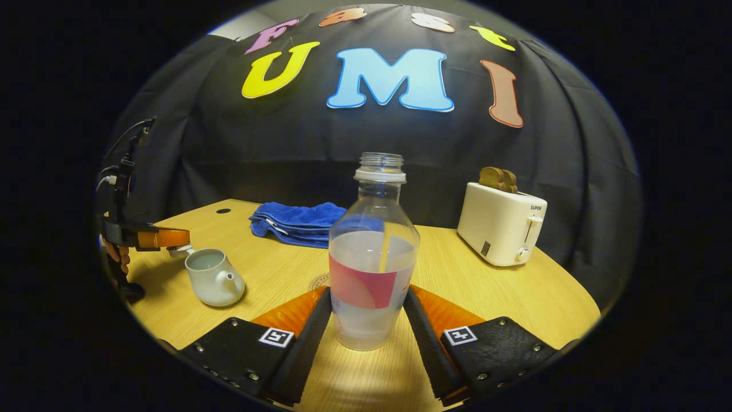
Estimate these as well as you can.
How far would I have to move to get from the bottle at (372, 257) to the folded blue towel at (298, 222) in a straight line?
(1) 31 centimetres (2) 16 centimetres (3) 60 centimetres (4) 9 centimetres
(1) 31 centimetres
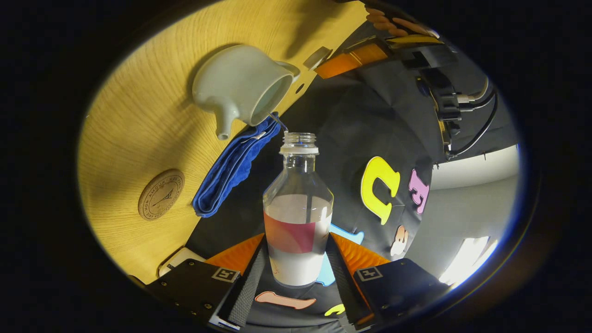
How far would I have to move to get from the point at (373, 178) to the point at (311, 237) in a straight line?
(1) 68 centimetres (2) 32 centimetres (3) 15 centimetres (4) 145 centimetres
(1) 68 centimetres
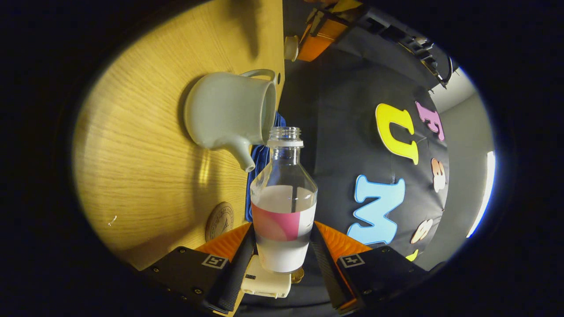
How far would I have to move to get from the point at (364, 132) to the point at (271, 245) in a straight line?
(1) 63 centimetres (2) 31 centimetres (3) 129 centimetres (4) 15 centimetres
(1) 63 centimetres
